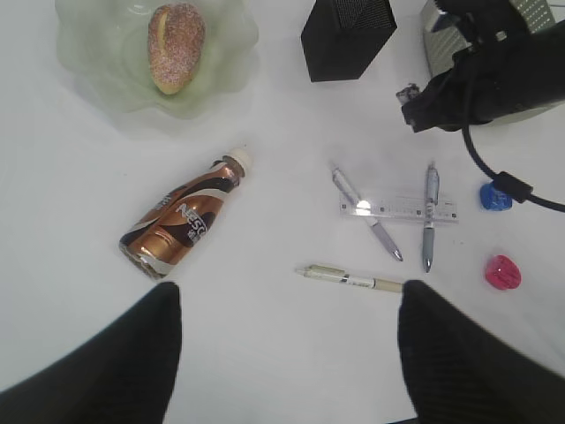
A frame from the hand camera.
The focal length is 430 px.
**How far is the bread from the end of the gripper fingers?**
44 centimetres.

